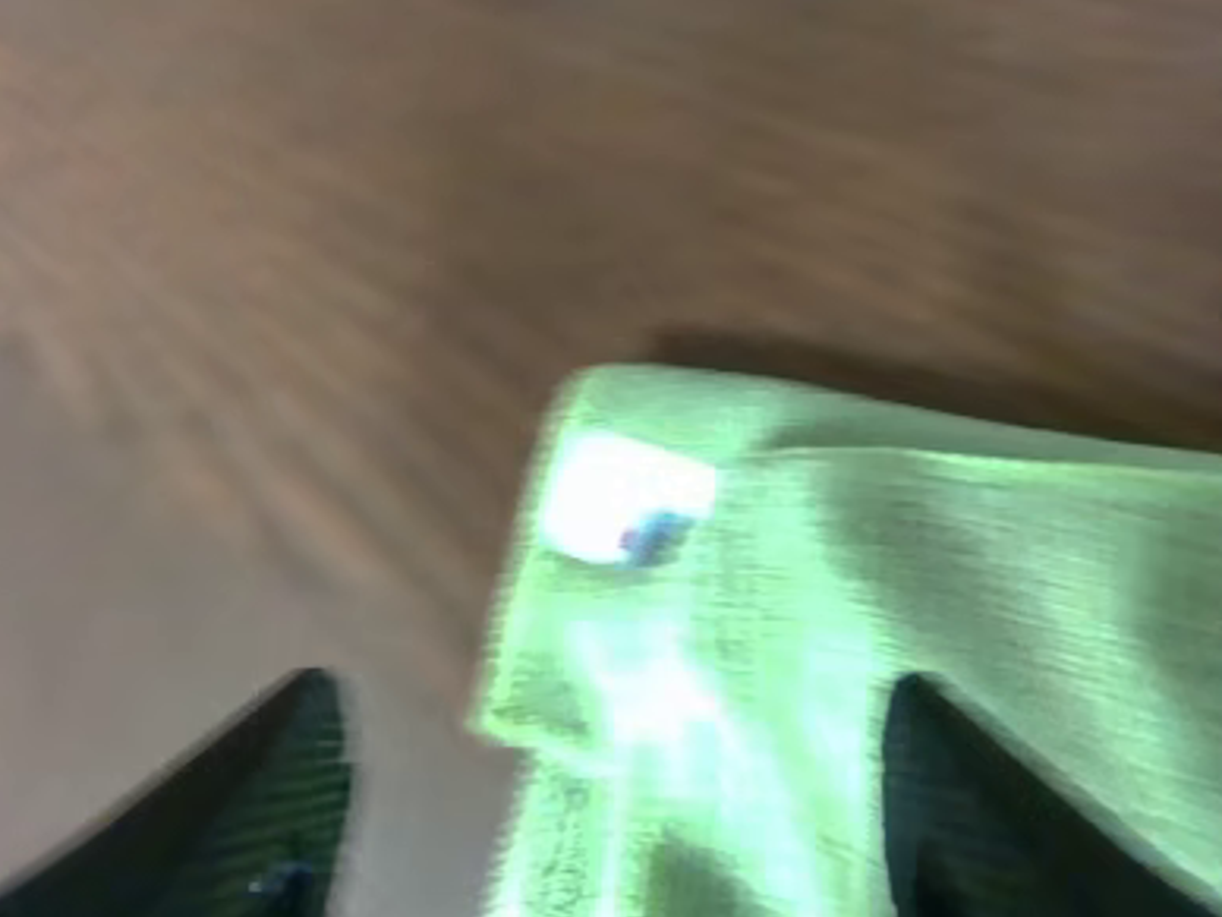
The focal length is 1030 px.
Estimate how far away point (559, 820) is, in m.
0.169
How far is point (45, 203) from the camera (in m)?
0.316
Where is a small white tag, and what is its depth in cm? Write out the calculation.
Pixel: (631, 490)
Opposite edges: (609, 561), (646, 444)
Apparent size = √((646 − 609)² + (561 − 444)²) = 123 px
True size ≈ 2.0 cm
Depth = focal length × true size / apparent size = 1030 × 2.0 / 123 = 16.7 cm
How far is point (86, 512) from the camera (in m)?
0.278
